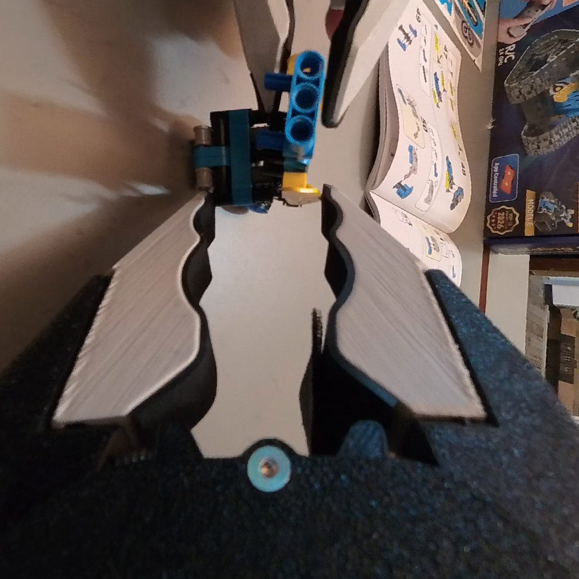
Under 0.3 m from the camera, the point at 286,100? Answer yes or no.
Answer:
Yes
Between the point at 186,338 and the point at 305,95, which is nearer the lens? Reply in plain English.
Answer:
In this photo, of the point at 305,95 and the point at 186,338, the one closer to the camera is the point at 186,338.
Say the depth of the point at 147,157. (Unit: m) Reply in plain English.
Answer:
In camera coordinates, the point at 147,157 has a depth of 0.139 m.
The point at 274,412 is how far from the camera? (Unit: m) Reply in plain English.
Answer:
The point at 274,412 lies at roughly 0.201 m from the camera.
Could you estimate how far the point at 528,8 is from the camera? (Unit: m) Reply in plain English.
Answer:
By my estimate, the point at 528,8 is 0.399 m from the camera.
